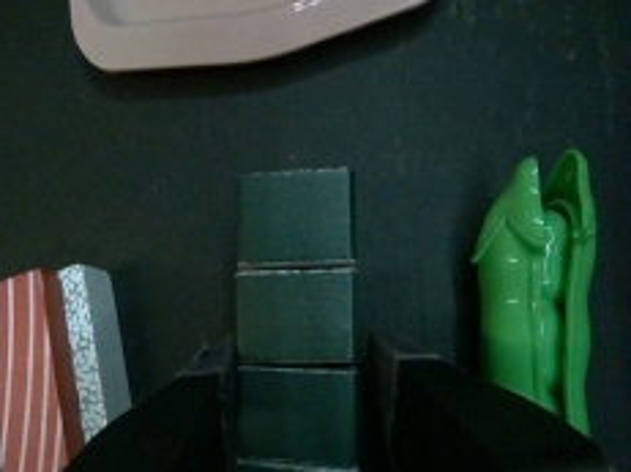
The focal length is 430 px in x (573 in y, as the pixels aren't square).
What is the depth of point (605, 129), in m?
0.150
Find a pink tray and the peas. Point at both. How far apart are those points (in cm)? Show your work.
Pink tray: pixel (255, 9), depth ≈ 16.1 cm
Peas: pixel (542, 271), depth ≈ 12.9 cm
Difference across the image ≈ 11.7 cm
Depth difference = 16.1 − 12.9 = 3.2 cm
Distance = √(difference across the image² + depth difference²) = √(11.7² + 3.2²) = 12.1 cm
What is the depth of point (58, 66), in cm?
17.7
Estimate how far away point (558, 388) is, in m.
0.129
